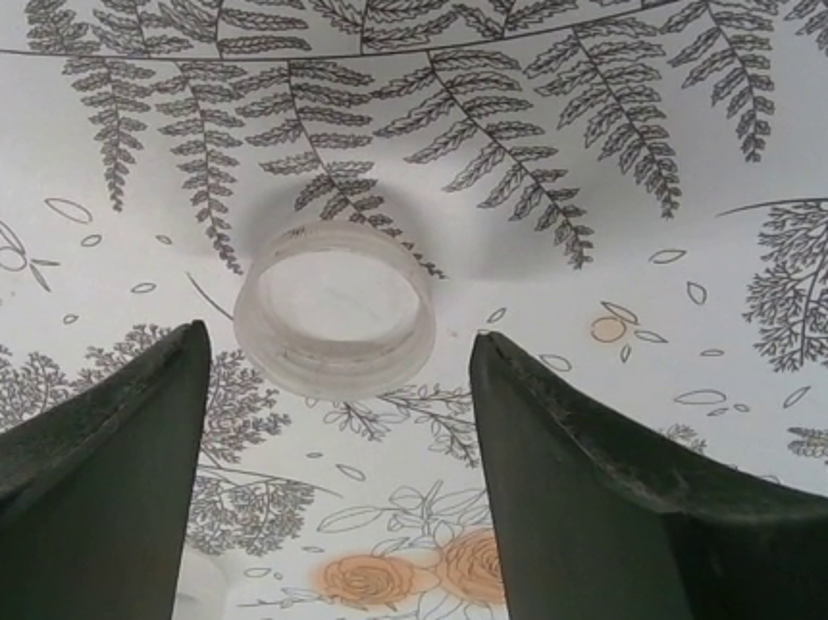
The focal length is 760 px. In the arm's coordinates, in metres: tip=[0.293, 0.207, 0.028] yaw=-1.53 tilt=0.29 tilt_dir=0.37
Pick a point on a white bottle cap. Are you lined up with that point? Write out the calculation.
White bottle cap: pixel (336, 324)
Going straight down, the gripper lands at: (346, 289)
Gap right in the picture ≈ -0.002 m
Gap up in the picture ≈ -0.010 m
Picture right, in the arm's axes = (cos(yaw), sin(yaw)) = (cos(-1.53), sin(-1.53)) = (0.041, -0.999)
Picture up, in the arm's axes = (-sin(yaw), cos(yaw)) = (0.999, 0.041)
Move = gap right × picture right + gap up × picture up = -0.002 × (0.041, -0.999) + (-0.010) × (0.999, 0.041) = (-0.010, 0.002) m
Target = tip + move = (0.293, 0.207) + (-0.010, 0.002) = (0.283, 0.209) m
Length of the move = √((-0.010)² + 0.002²) = 0.010 m
Lined up (within 0.02 m)? 0.010 < 0.02, so yes
